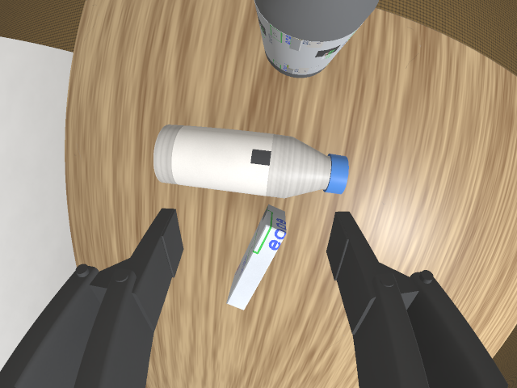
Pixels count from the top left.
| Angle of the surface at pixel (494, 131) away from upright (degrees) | 90 deg |
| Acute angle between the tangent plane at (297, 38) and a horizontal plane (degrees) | 89 deg |
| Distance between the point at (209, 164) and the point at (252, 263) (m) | 0.080 metres |
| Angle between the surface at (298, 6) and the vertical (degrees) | 26 deg |
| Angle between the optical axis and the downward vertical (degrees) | 16 deg |
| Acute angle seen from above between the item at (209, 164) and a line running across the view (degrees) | 6 deg |
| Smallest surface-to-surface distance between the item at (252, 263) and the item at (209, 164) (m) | 0.015 metres |
